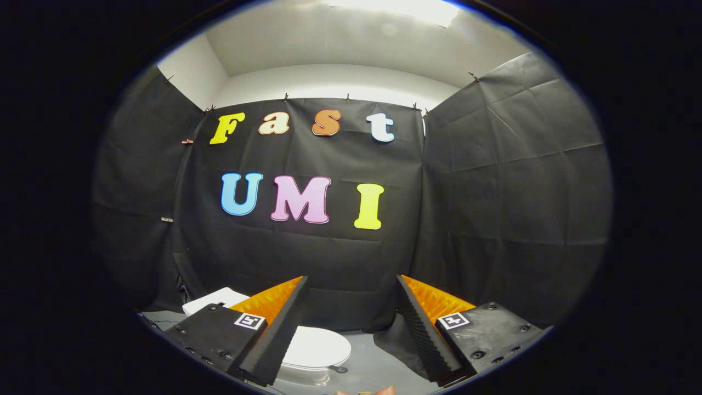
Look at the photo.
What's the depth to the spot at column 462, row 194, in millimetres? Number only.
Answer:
729
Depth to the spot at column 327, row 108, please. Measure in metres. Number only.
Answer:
1.131
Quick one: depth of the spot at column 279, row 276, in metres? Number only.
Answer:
0.951
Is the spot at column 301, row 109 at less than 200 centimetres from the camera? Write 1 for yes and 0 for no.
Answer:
1
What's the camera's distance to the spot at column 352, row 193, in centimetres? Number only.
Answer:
104.5
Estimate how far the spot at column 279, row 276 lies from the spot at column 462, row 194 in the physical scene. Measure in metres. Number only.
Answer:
1.177
